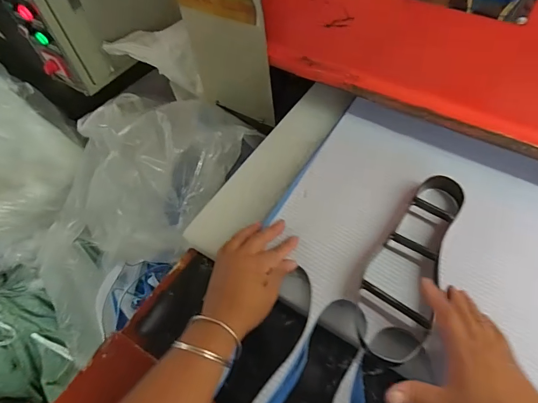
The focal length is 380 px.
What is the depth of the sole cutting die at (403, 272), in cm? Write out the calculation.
Edges: (437, 175), (388, 363)
Real size ≈ 24.2 cm
Apparent size = √((437 - 388)² + (363 - 175)²) = 194 px
Distance = focal length · real size / apparent size = 380 · 24.2 / 194 = 47.4 cm
